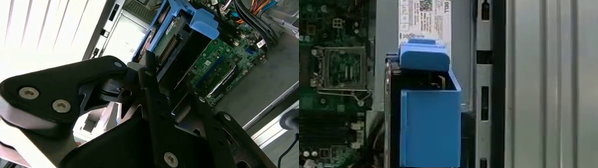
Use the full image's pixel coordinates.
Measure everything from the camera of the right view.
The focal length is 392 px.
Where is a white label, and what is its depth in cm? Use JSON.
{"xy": [423, 17], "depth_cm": 31.5}
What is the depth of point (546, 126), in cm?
47.7
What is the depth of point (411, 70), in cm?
13.6
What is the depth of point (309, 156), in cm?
43.4
